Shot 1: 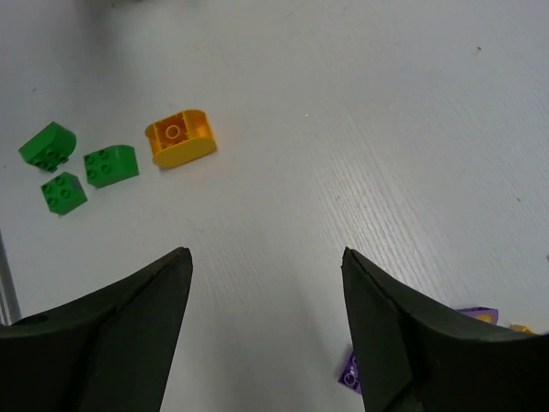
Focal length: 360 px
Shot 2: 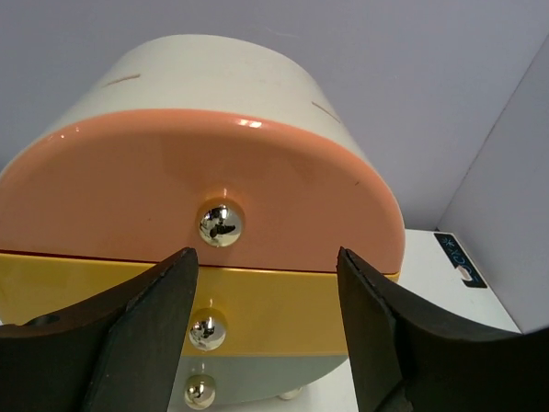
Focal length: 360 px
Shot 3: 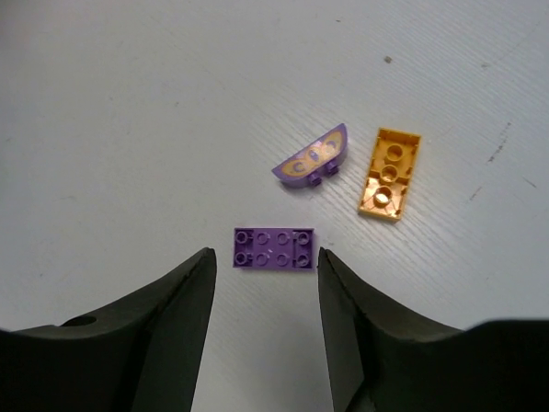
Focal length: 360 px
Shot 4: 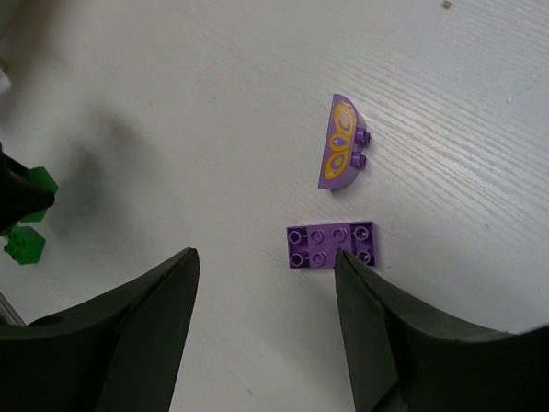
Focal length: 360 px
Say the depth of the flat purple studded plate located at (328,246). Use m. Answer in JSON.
{"answer_m": 0.253}

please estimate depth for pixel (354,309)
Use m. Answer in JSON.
{"answer_m": 0.116}

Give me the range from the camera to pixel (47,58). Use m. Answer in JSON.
{"answer_m": 0.406}

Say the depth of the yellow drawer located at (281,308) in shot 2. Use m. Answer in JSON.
{"answer_m": 0.210}

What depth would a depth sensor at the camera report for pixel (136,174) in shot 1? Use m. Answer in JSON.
{"answer_m": 0.380}

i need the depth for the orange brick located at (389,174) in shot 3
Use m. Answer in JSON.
{"answer_m": 0.273}

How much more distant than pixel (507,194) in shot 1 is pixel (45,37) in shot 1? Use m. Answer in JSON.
{"answer_m": 0.127}

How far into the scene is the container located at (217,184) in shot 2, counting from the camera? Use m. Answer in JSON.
{"answer_m": 0.161}

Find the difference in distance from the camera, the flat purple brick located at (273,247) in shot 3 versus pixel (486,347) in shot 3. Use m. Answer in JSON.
{"answer_m": 0.244}

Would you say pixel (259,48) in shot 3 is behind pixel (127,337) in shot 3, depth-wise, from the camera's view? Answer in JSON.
{"answer": true}

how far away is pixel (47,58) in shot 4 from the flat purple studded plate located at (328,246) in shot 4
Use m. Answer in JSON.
{"answer_m": 0.381}

